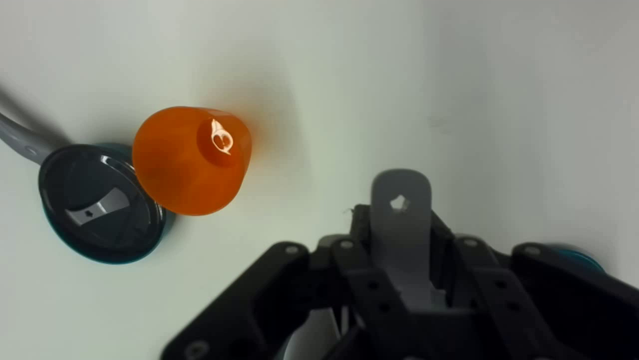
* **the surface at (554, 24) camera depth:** 0.282m
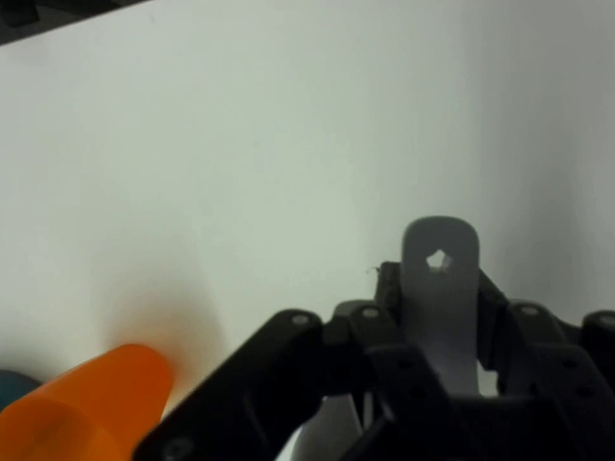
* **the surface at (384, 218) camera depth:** 0.274m
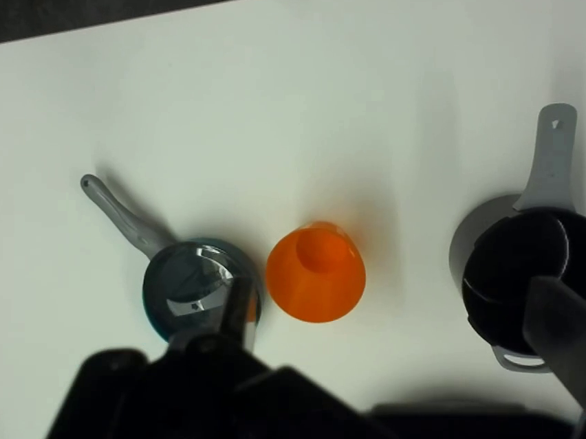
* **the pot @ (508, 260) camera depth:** 0.377m
